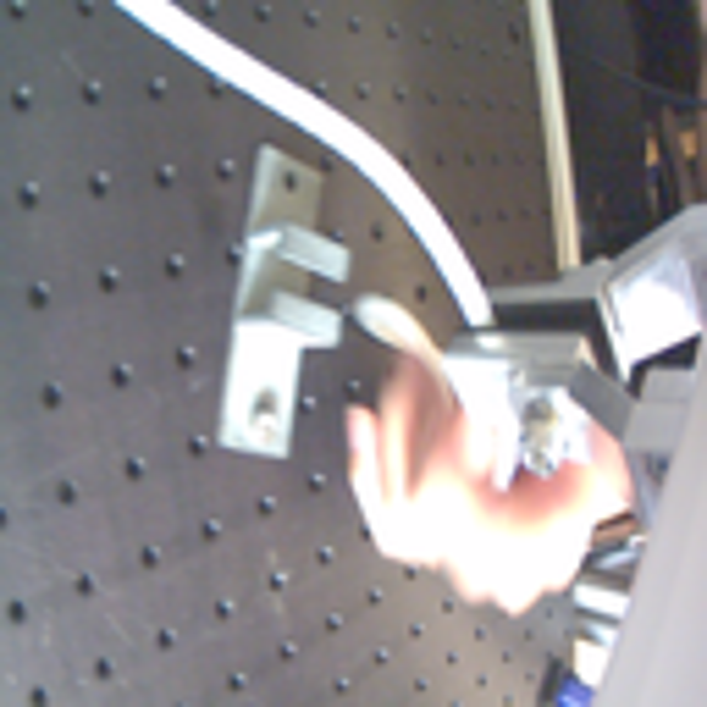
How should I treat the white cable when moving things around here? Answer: Don't kink or pull it.
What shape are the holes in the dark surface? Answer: They look round.
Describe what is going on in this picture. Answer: A blurry, brightly lit hand is next to a metal gripper and a white cable, above a dark surface with rows of holes and a metal bracket on it.
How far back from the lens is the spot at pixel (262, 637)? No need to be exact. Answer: ~22 cm
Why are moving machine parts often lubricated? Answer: Lubrication reduces friction and wear between the parts.
